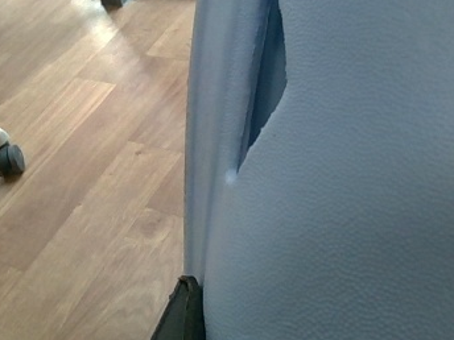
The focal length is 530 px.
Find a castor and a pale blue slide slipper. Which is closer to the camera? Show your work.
Castor: at (8, 160), depth ≈ 94.2 cm
Pale blue slide slipper: at (397, 111), depth ≈ 6.3 cm
Compare the depths: 6.3 < 94.2
Closer to the camera: pale blue slide slipper
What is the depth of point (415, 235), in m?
0.06
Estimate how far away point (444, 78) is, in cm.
6.3
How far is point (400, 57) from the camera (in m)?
0.07
